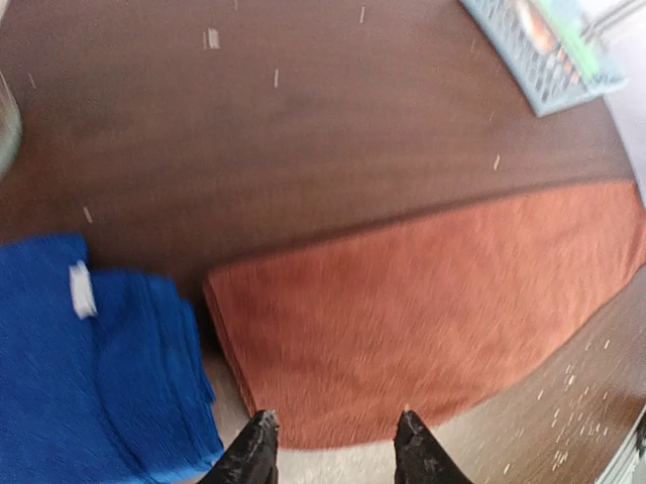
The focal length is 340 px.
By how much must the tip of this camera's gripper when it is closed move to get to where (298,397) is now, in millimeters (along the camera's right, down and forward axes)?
(-19, 23, 74)

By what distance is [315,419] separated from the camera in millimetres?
167

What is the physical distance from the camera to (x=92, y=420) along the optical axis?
92 mm

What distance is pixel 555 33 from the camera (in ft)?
0.82

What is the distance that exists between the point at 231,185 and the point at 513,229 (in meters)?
0.23

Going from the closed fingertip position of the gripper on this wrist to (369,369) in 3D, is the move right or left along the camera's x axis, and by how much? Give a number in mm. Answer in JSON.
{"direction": "right", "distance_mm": 21}

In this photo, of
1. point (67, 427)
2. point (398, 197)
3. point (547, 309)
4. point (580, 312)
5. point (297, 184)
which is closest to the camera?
point (67, 427)

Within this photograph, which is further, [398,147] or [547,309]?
[547,309]

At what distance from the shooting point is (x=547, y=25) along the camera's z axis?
252mm

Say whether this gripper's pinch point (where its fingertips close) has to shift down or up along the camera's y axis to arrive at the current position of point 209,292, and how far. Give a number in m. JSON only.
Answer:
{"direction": "up", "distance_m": 0.033}

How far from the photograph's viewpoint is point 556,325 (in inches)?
10.52

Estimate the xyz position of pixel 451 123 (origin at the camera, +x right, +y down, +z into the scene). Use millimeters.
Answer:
(102, -109, 261)

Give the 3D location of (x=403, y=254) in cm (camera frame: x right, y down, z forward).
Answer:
(4.6, 0.1, 21.5)

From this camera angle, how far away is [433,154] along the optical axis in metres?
0.24

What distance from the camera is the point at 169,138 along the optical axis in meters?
0.17

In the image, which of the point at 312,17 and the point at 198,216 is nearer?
the point at 198,216

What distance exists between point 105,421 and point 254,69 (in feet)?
0.71

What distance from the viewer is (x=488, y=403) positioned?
0.22 metres

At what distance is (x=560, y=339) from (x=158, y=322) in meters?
0.33

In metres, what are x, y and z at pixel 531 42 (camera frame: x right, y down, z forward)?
(0.223, -0.234, 0.284)

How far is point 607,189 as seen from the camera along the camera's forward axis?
38.6 centimetres

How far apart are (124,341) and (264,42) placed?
0.21 metres

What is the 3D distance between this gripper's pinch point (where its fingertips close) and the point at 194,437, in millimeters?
56

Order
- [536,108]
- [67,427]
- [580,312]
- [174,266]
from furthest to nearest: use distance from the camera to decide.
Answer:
[536,108] → [580,312] → [174,266] → [67,427]

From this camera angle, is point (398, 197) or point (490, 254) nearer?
point (398, 197)

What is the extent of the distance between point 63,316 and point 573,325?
401 mm

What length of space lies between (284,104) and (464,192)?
0.494 feet
